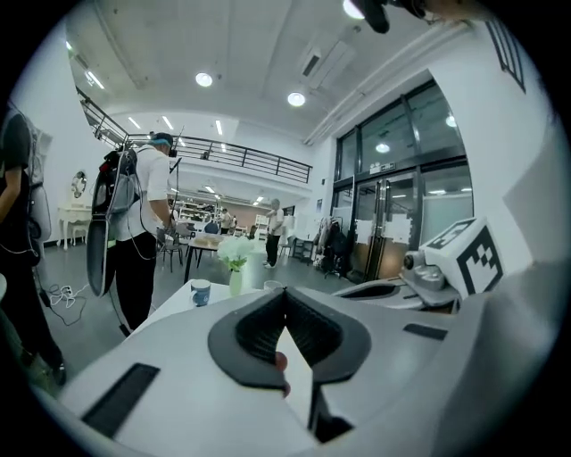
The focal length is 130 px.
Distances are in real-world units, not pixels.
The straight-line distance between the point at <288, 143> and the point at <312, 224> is 316 centimetres.
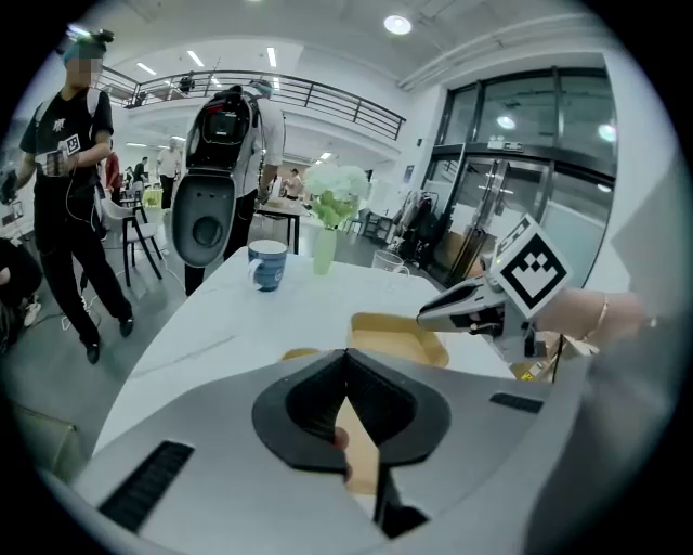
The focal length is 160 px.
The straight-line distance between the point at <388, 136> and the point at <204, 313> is 507 centimetres.
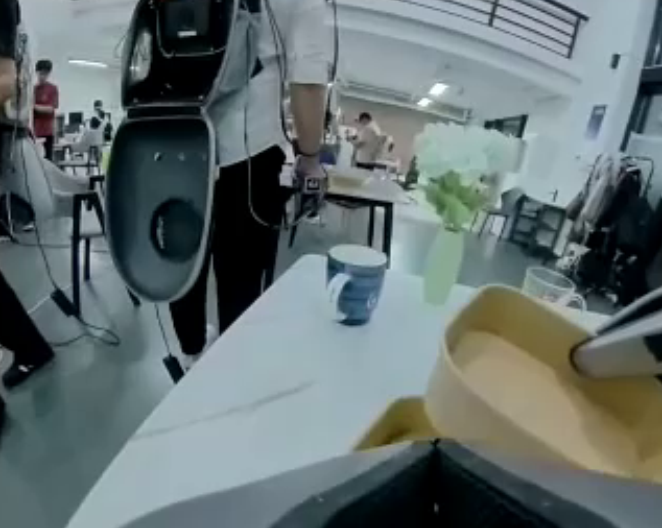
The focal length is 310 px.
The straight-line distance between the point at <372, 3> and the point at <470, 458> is 452 centimetres.
